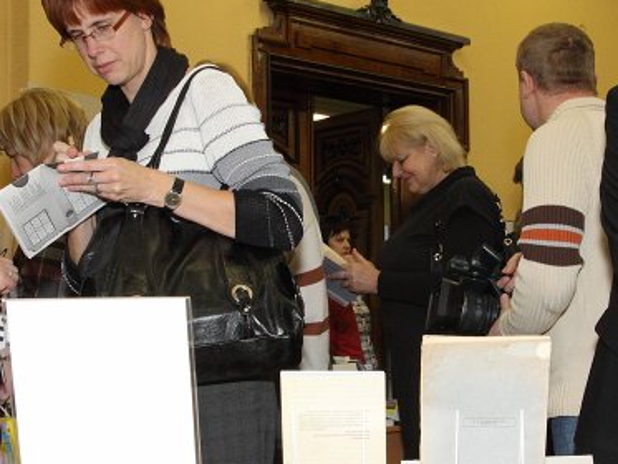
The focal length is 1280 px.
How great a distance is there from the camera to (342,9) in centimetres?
605

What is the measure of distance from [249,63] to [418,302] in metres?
2.56

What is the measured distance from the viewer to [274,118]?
6223mm

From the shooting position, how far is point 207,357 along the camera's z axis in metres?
2.01

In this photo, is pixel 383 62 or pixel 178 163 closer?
pixel 178 163

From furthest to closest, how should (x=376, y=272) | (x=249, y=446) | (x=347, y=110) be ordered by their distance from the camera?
(x=347, y=110), (x=376, y=272), (x=249, y=446)

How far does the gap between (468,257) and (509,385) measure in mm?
1661

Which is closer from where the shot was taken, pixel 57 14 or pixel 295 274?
pixel 57 14

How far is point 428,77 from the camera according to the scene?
6535mm

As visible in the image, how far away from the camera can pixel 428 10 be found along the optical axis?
6637mm

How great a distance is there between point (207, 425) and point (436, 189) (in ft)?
5.68

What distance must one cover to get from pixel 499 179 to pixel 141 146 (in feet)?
16.1

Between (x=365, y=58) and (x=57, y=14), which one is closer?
(x=57, y=14)

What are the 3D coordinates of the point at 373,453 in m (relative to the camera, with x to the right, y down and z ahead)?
(0.08, 0.29, 1.65)

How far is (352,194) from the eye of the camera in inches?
263

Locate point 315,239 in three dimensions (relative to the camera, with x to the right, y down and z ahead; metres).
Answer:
(0.02, 0.02, 3.06)

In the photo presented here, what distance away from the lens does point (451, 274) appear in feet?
10.4

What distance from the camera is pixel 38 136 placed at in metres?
3.22

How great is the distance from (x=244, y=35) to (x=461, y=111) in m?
1.47

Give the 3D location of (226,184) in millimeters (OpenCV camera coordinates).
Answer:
(-139, -79, 2180)

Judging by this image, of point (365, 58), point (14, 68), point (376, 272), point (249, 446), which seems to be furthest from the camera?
point (365, 58)

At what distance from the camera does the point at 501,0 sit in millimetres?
7032

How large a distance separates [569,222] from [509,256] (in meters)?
0.86
